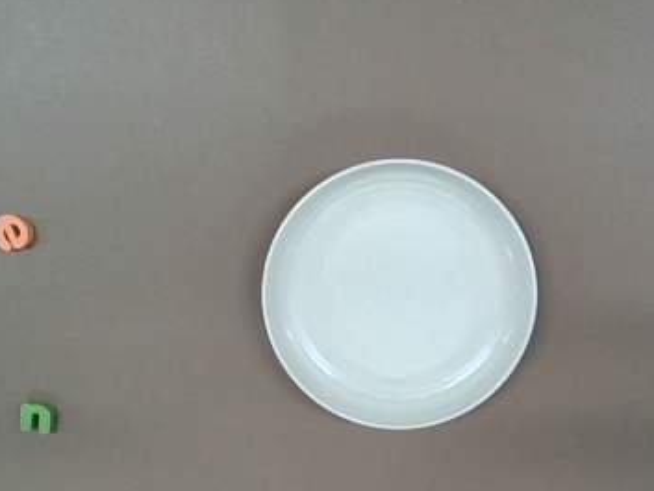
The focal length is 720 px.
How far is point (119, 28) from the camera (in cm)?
48.7
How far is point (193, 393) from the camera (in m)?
0.559
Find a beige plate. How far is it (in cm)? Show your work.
Pixel: (397, 293)
Edges: (260, 295), (538, 295)
Apparent size = 538 - 260 = 278 px
Actual size: about 20.0 cm
Distance from the camera = focal length * actual size / apparent size = 720 * 20.0 / 278 = 51.8 cm
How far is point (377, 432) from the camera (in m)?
0.571
